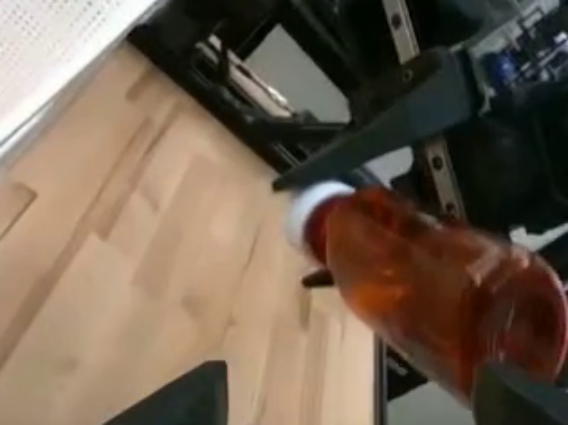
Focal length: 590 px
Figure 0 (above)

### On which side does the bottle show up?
right

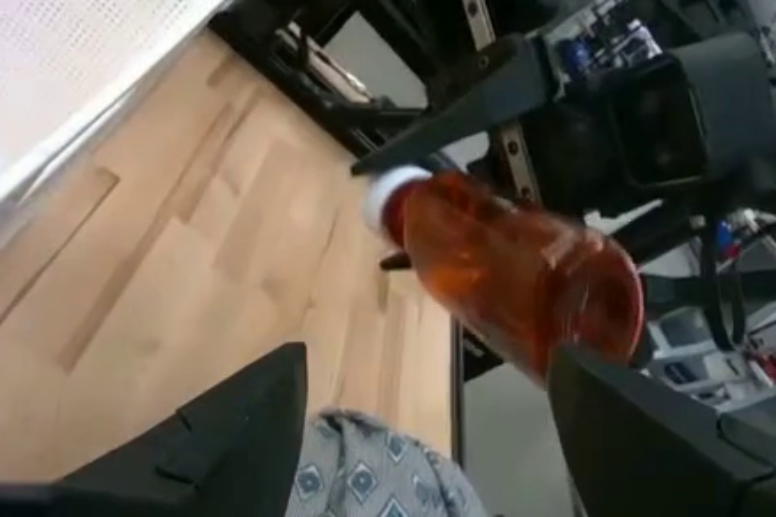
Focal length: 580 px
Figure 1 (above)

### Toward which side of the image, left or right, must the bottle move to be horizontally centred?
left

